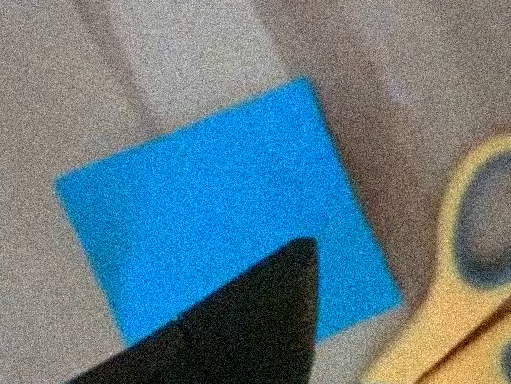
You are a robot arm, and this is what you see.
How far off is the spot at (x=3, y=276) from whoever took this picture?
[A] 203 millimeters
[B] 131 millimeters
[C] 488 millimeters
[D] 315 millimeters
A
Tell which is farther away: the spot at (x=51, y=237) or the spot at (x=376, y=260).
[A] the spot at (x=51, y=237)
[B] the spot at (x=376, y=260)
A
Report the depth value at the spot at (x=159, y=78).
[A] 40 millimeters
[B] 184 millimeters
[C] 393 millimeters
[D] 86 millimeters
B
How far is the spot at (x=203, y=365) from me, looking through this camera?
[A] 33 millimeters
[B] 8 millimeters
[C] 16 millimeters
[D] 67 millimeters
D
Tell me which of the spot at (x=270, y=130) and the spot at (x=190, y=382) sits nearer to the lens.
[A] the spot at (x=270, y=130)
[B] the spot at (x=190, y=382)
B
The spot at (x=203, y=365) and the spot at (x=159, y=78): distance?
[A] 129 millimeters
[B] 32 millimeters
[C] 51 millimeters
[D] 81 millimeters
A
